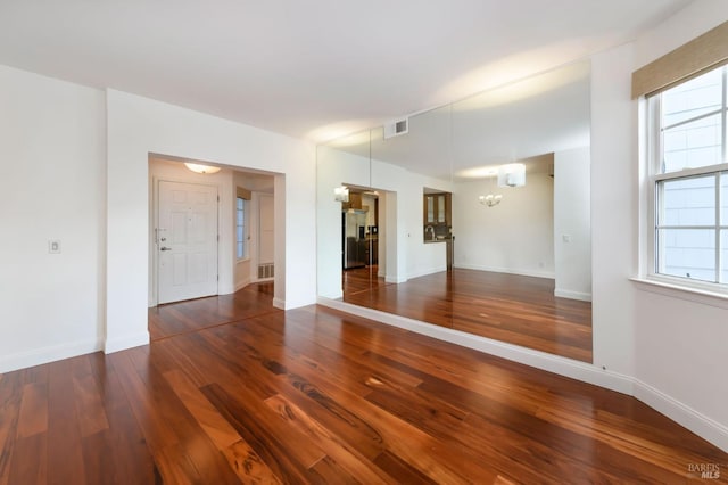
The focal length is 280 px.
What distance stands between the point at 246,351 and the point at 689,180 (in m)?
3.77

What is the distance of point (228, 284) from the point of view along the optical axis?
5398mm

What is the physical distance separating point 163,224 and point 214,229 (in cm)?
79

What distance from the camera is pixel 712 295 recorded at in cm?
162

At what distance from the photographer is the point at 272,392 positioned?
2.11 metres

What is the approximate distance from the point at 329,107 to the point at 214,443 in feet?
10.5

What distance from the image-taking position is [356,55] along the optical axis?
2291 millimetres

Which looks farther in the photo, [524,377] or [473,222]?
[473,222]

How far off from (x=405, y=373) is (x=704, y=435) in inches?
70.7

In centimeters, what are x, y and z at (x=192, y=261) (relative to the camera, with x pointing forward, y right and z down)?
(499, -304, 33)

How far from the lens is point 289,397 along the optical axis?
6.69ft

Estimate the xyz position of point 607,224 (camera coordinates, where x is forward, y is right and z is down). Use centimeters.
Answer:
(218, 189, -14)

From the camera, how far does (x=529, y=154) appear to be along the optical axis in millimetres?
2947

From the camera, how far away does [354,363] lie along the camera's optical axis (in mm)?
2580

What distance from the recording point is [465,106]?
3148mm

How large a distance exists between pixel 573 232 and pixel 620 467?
1761 mm

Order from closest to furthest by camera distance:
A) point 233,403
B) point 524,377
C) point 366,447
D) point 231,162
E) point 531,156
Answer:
point 366,447 < point 233,403 < point 524,377 < point 531,156 < point 231,162

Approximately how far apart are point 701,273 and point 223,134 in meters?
4.59

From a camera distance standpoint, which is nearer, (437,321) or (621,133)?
(621,133)

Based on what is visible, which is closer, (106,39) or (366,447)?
(366,447)

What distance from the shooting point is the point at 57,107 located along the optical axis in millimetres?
2701

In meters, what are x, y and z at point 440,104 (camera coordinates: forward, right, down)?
(3.24, 0.89, -1.60)

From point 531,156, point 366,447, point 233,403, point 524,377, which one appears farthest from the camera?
point 531,156
